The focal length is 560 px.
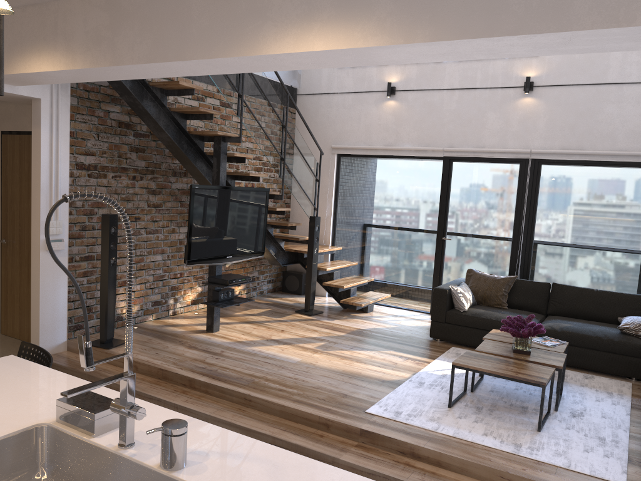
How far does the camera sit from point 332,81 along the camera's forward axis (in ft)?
25.1

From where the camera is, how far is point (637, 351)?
498 cm

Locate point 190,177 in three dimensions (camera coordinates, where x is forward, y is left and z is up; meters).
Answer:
(6.34, 1.48, 0.82)

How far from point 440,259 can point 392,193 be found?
1101mm

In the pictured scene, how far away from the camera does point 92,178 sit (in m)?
5.22

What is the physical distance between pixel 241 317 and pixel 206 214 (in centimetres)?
167

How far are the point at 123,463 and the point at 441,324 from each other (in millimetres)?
4581

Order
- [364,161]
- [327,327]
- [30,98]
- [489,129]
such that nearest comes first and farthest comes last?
1. [30,98]
2. [327,327]
3. [489,129]
4. [364,161]

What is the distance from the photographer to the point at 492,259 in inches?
270

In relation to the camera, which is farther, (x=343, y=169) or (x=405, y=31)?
(x=343, y=169)

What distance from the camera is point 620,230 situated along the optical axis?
614 centimetres

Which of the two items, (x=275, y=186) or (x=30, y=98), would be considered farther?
(x=275, y=186)

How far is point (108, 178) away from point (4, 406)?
369 centimetres

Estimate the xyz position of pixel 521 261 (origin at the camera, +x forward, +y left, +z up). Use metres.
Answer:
(6.64, -2.40, -0.15)

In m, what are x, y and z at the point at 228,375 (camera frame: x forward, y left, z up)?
(4.51, 0.75, -1.03)

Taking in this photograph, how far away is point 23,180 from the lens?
5536 mm

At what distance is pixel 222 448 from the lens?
180 cm

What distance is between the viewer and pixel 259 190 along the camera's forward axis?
587 cm

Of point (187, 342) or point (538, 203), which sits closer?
point (187, 342)

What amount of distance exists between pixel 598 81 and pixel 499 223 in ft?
6.19

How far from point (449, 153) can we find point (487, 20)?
4.77m

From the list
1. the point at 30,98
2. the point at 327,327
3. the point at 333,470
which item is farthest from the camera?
the point at 327,327

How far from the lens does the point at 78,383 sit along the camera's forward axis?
7.48 ft
